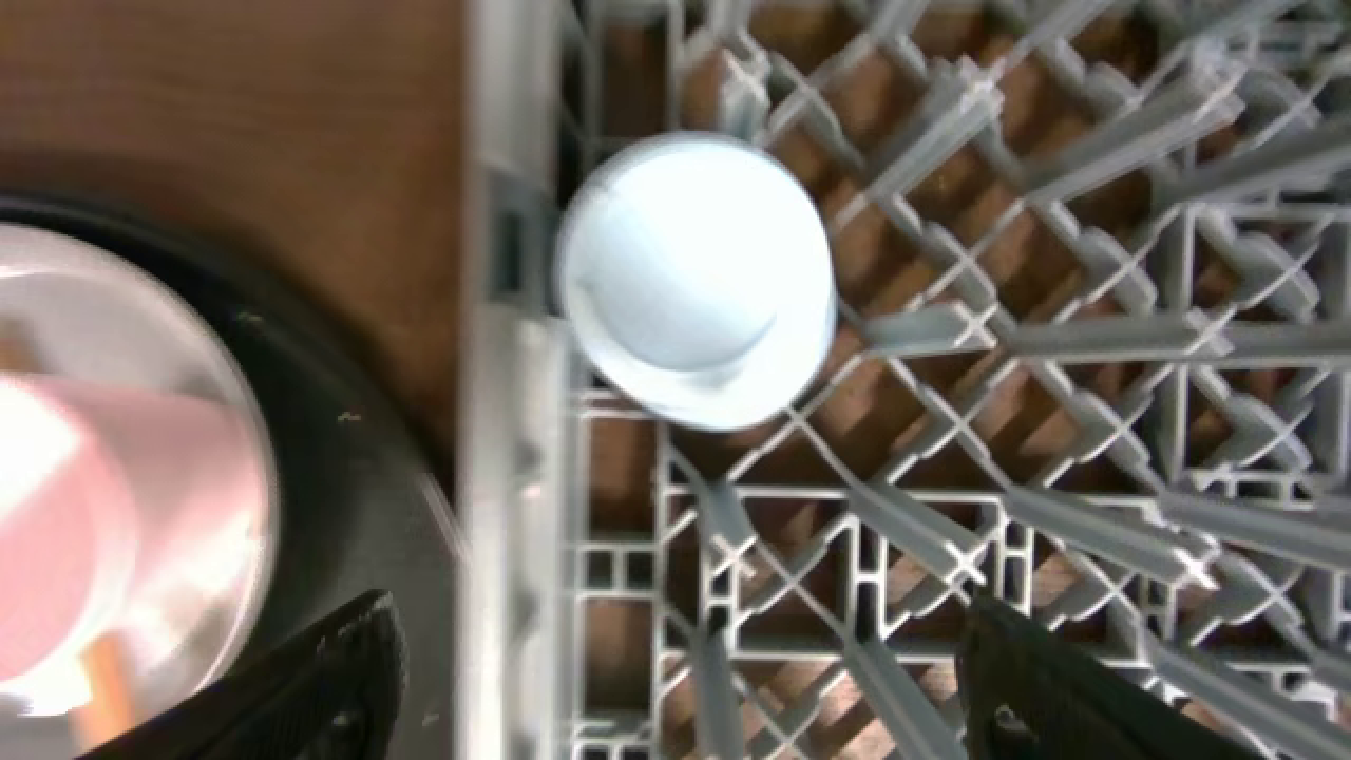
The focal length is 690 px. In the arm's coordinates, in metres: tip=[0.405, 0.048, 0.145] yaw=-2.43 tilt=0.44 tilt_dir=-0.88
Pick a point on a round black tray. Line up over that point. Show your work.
Round black tray: pixel (368, 520)
Where the gripper would land: (667, 489)
Error right in the picture ~ -0.108 m
Error up in the picture ~ -0.014 m
Picture right, in the arm's axes = (cos(yaw), sin(yaw)) = (cos(-2.43), sin(-2.43)) = (-0.757, -0.653)
Picture up, in the arm's axes = (-sin(yaw), cos(yaw)) = (0.653, -0.757)
Move = error right * picture right + error up * picture up = -0.108 * (-0.757, -0.653) + (-0.014) * (0.653, -0.757) = (0.073, 0.081) m
Goal = tip + move = (0.405, 0.048) + (0.073, 0.081) = (0.478, 0.129) m
Length of the move = sqrt(0.073**2 + 0.081**2) = 0.109 m
Lined up to begin with (within 0.02 m)? 0.109 >= 0.02, so no
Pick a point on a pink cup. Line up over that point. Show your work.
Pink cup: pixel (134, 484)
Where the gripper would land: (667, 489)
Error right in the picture ~ -0.129 m
Error up in the picture ~ 0.010 m
Picture right, in the arm's axes = (cos(yaw), sin(yaw)) = (cos(-2.43), sin(-2.43)) = (-0.757, -0.653)
Picture up, in the arm's axes = (-sin(yaw), cos(yaw)) = (0.653, -0.757)
Move = error right * picture right + error up * picture up = -0.129 * (-0.757, -0.653) + 0.010 * (0.653, -0.757) = (0.104, 0.077) m
Goal = tip + move = (0.405, 0.048) + (0.104, 0.077) = (0.509, 0.125) m
Length of the move = sqrt(0.104**2 + 0.077**2) = 0.129 m
Lined up to begin with (within 0.02 m)? 0.129 >= 0.02, so no
